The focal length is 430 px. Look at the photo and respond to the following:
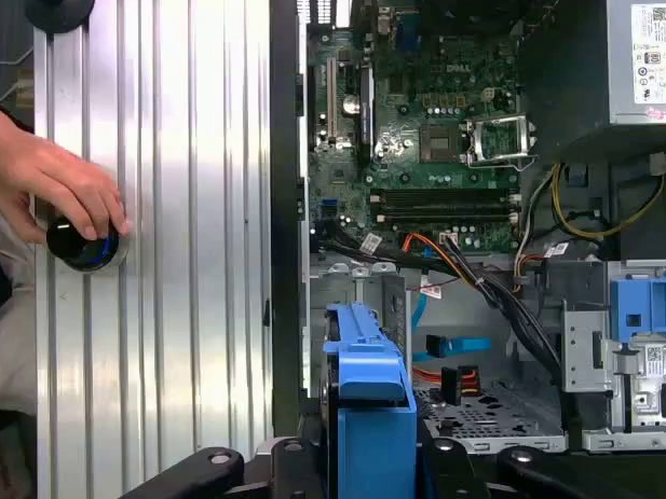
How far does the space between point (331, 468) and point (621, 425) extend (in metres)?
0.315

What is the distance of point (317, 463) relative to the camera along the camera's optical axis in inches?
4.04

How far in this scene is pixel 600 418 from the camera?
33.4 centimetres

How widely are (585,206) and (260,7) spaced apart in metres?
0.439

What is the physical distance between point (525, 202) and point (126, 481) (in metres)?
0.551

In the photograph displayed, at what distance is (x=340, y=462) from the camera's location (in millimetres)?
110

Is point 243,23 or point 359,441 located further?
point 243,23

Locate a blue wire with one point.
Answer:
(458, 344)

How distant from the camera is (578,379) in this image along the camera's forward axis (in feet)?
1.058

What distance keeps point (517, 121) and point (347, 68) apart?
195 millimetres

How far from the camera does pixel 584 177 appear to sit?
0.485 meters

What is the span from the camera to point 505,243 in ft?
1.555

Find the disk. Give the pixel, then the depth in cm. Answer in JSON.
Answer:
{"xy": [369, 405], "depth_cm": 11.4}

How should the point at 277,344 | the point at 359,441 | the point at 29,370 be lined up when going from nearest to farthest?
the point at 359,441
the point at 277,344
the point at 29,370

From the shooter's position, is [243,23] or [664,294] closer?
[664,294]

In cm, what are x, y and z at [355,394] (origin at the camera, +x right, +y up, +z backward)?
(0.6, -3.8, -11.2)

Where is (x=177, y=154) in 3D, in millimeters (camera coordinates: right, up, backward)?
(-178, 108, -489)

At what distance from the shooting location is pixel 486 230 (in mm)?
471

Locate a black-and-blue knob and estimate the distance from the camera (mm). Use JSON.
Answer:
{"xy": [81, 244], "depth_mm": 436}

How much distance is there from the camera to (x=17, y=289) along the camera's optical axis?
69.4 centimetres
